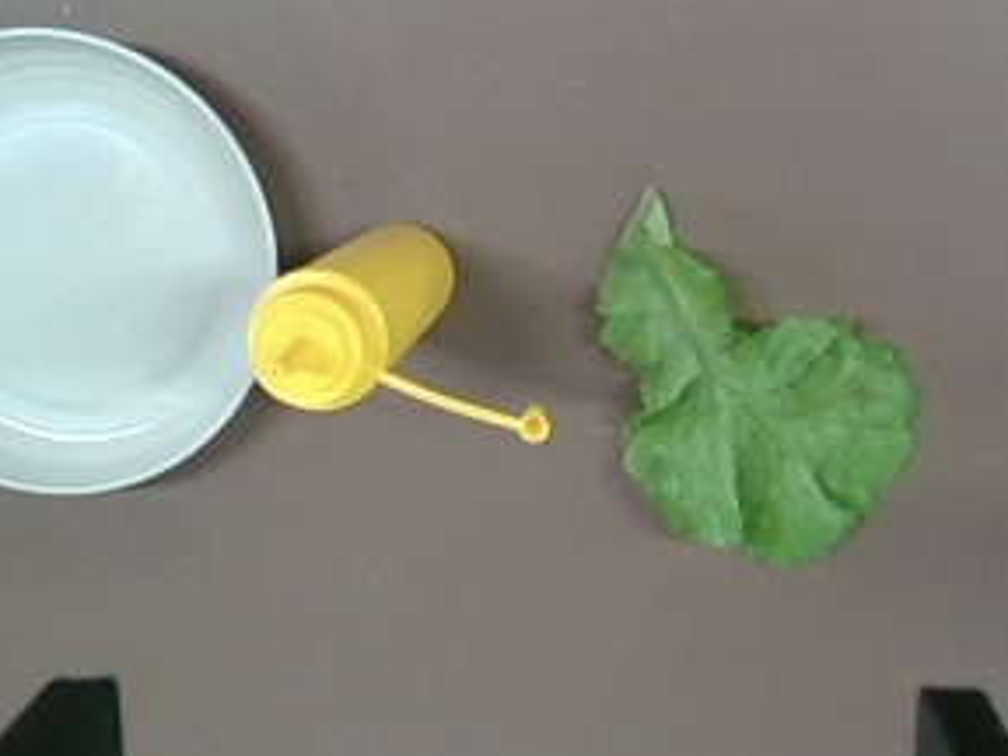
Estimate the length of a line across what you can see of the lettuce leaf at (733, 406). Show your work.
Physical size ≈ 14.5 cm
Opposite edges: (595, 316), (877, 500)
Apparent size = √((877 − 595)² + (500 − 316)²) = 337 px
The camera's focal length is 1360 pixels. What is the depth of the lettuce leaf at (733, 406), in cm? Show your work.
Depth = focal length × physical size / apparent size = 1360 × 14.5 / 337 = 58.5 cm
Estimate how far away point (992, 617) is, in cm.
59.5
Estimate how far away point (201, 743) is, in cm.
62.0
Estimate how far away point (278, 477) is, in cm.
60.0
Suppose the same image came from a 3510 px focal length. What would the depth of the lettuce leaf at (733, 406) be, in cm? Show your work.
Depth = focal length × physical size / apparent size = 3510 × 14.5 / 337 = 151.0 cm
